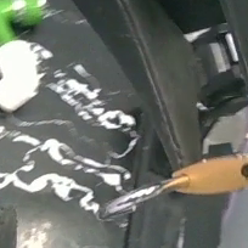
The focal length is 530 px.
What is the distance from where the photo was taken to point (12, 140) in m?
0.567

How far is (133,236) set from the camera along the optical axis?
1.905 feet

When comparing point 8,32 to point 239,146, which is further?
point 239,146

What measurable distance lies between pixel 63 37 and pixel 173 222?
0.856ft

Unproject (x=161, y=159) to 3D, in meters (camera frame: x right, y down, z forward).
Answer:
(0.046, 0.044, 0.633)

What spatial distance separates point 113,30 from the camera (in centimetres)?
20.3

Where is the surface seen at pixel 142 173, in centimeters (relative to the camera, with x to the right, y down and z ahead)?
(2.3, 5.9, 62.1)

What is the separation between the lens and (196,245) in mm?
610

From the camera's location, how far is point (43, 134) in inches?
23.04

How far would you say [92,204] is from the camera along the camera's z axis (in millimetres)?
575

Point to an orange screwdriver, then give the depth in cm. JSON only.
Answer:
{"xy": [226, 175], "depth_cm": 19.6}

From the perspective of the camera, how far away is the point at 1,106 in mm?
559

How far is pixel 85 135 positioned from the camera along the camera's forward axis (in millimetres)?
609

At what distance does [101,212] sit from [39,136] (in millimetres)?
107

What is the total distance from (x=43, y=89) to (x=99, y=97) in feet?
0.228

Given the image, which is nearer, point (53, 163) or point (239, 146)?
point (53, 163)

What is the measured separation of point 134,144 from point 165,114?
0.425 meters
